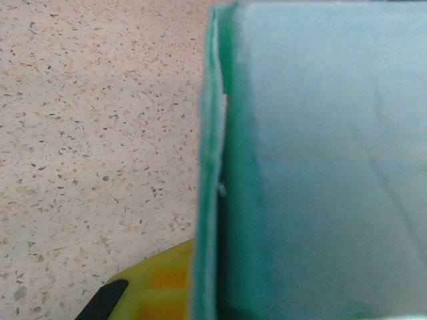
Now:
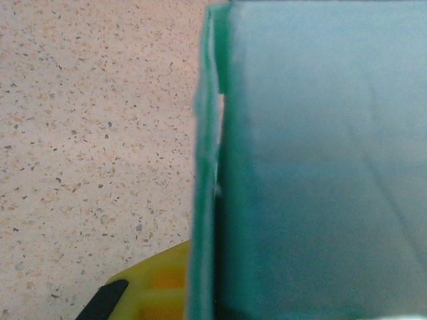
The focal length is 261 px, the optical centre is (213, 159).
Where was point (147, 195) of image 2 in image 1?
[25, 234]
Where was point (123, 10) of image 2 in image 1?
out of view
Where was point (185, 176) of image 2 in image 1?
[89, 182]
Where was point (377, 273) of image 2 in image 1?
moved
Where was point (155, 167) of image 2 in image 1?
[33, 185]
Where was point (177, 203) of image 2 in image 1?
[83, 228]
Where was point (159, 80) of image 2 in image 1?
[14, 52]
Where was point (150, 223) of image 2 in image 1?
[40, 278]
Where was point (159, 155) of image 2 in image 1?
[36, 166]
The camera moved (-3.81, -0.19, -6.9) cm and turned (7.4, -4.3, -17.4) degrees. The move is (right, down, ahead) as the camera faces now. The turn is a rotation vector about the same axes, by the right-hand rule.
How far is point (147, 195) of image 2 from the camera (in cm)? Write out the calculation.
In image 1: (25, 234)
Lens distortion: small
Corrected for the turn = (25, 234) rotated by (-7.4, 4.3, 17.4) degrees = (30, 210)
Parallax in x = 30 - 147 = -117 px
Pixels from centre = 30 - 213 = -183 px
Depth = (focal length * move right - pixels from centre * move ahead) / parallax = (261 * (-3.81) - (-183) * (-6.9)) / (-117) = (-994.41 - 1262.7) / (-117) = -2257.11 / (-117) = 19.3 cm
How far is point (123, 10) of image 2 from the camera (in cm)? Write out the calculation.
In image 1: out of view, so can't triangulate
Estimated depth: about 27.1 cm
